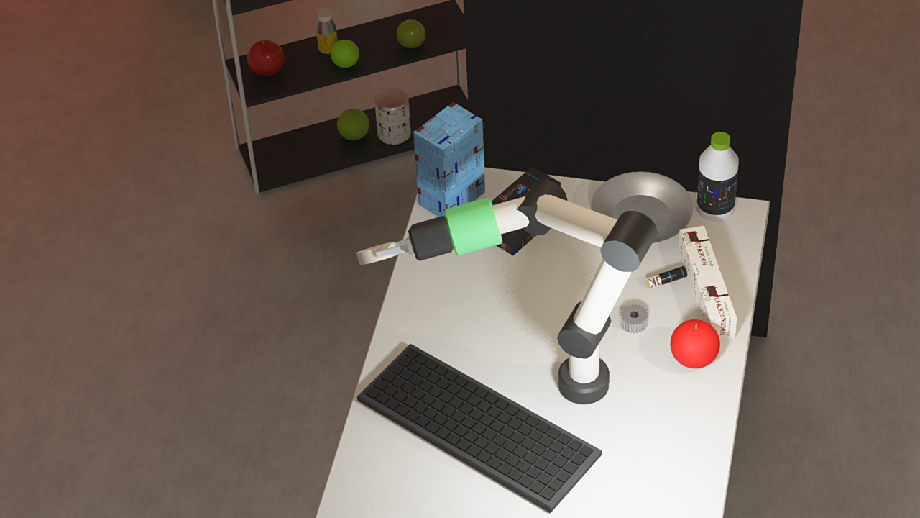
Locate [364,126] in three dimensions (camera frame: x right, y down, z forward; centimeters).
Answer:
(-21.0, -29.1, 450.7)

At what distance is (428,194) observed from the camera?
332.5cm

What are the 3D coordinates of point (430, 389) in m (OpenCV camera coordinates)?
(-0.045, 0.196, 3.078)

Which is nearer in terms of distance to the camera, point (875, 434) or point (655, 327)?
point (655, 327)

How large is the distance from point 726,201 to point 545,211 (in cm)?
40.1

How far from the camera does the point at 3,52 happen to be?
15.784 feet

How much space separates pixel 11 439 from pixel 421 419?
4.194 feet

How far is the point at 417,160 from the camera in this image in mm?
3287

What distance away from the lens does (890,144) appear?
14.709 ft

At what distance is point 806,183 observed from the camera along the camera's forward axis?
441.1cm

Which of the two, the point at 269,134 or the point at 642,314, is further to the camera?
the point at 269,134

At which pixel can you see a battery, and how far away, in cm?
(666, 277), 321.3 cm

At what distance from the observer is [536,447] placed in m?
2.990

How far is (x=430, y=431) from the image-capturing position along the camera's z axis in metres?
3.019

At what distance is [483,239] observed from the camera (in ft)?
10.054

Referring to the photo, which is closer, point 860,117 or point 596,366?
point 596,366

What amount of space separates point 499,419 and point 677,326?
308 mm

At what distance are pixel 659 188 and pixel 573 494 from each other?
0.631 meters
